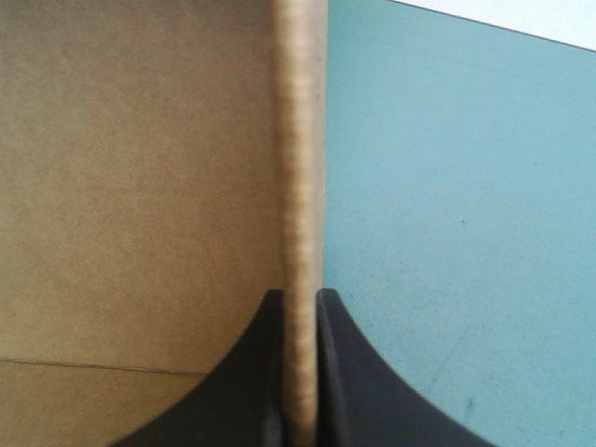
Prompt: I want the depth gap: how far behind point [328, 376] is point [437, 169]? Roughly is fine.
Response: roughly 34 cm

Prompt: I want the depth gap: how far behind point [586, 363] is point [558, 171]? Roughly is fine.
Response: roughly 5 cm

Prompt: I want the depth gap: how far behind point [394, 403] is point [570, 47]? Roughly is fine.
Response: roughly 38 cm

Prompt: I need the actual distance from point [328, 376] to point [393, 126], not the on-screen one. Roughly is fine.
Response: roughly 38 cm

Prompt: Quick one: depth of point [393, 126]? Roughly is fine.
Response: roughly 44 cm

